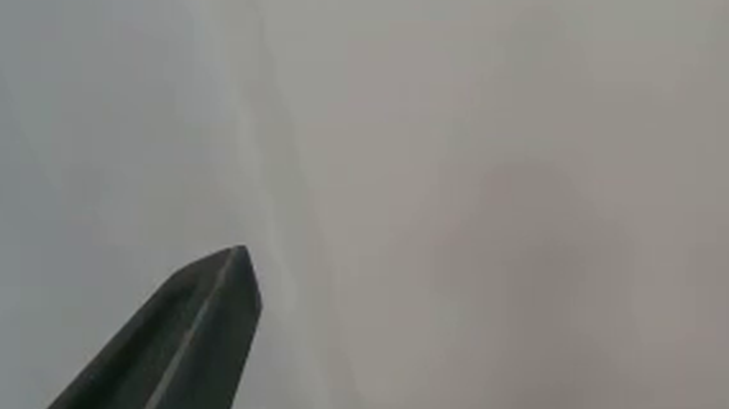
> What's the spatial distance between the point at <203, 95> and the point at <328, 226>?
a. 2.8 inches
b. 4.9 inches
b
> Identify the one closer to the camera: the point at <315, 62> or the point at <280, 382>.
a. the point at <280, 382>
b. the point at <315, 62>
b
> What's the extra depth of the point at <328, 226> beyond the point at <141, 210>?
a. 1.9 inches
b. 7.4 inches
c. 3.7 inches
c
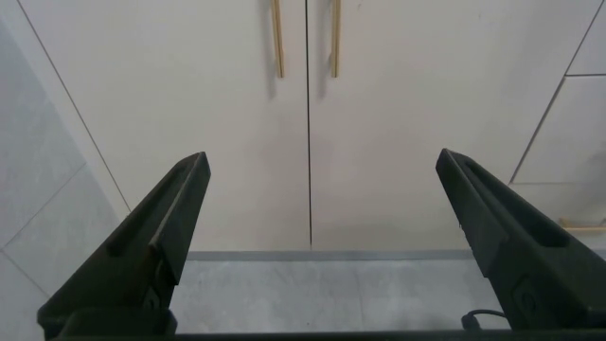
> What's the spatial distance between the point at <350, 30> and the point at <585, 154>?
a. 31.9 inches
b. 19.6 inches
b
> Identify the one closer to the camera: the point at <350, 30> or the point at <103, 122>.
a. the point at <350, 30>
b. the point at <103, 122>
a
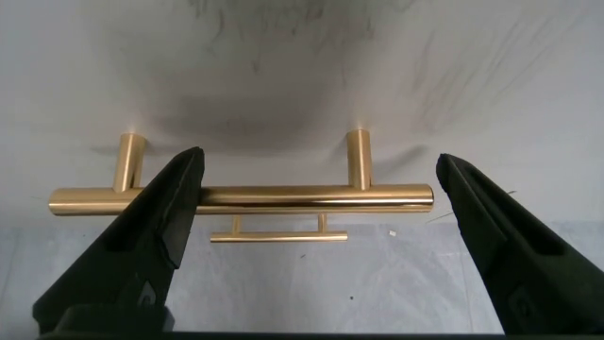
> What's the spatial distance between the point at <453, 324> and the point at <311, 288>?
a. 15.3 inches
b. 27.3 inches
c. 48.8 inches
d. 8.6 inches
d
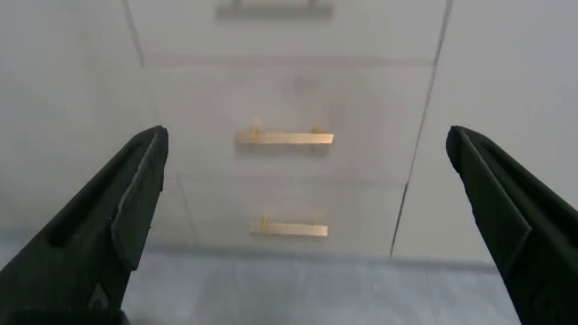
> What's the spatial distance between the point at <252, 277> and the point at <254, 299>?
a. 4.0 inches
b. 1.8 inches
c. 2.7 inches
d. 1.2 inches
b
